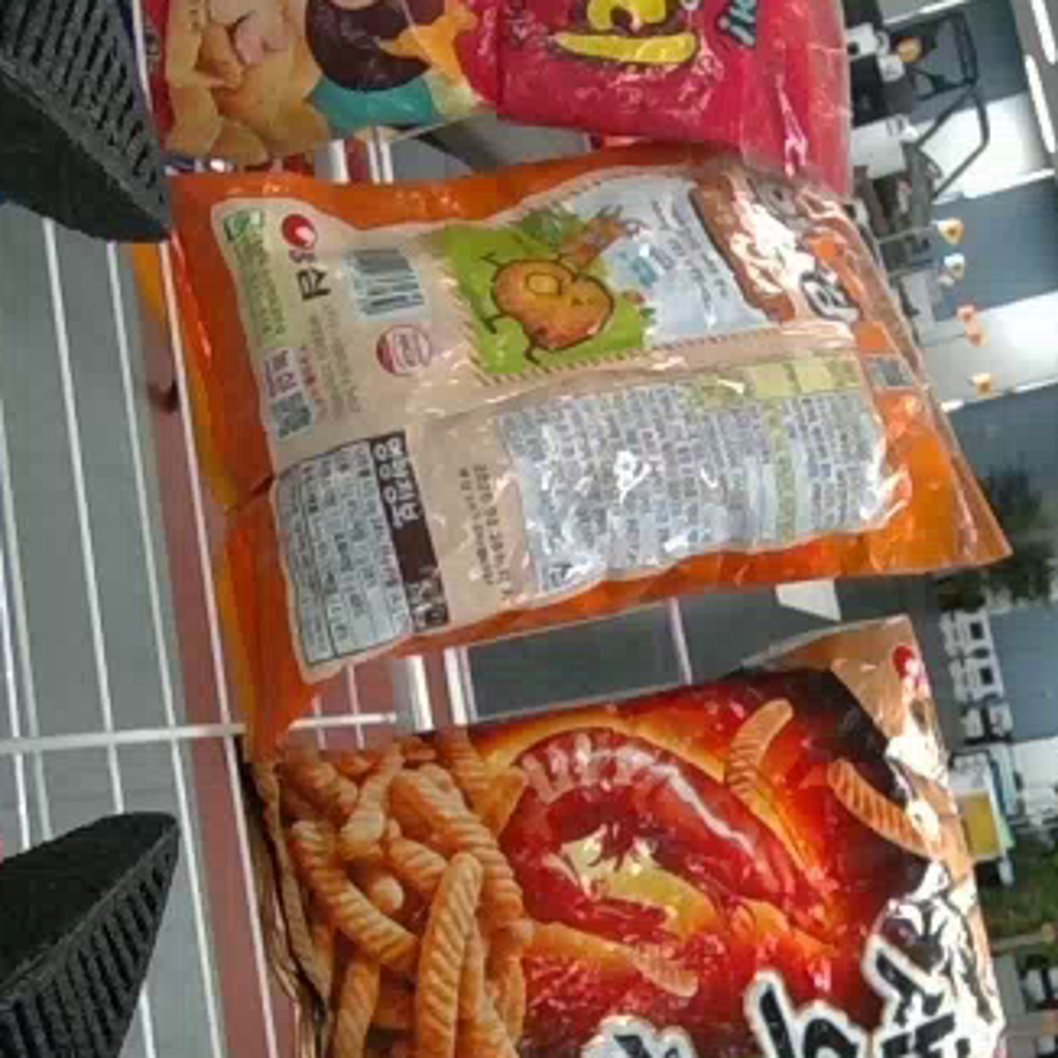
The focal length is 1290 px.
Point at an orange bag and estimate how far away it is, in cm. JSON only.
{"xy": [592, 384], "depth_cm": 35.2}
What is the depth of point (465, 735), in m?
0.35
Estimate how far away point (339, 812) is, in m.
0.34
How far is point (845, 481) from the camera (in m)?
0.38
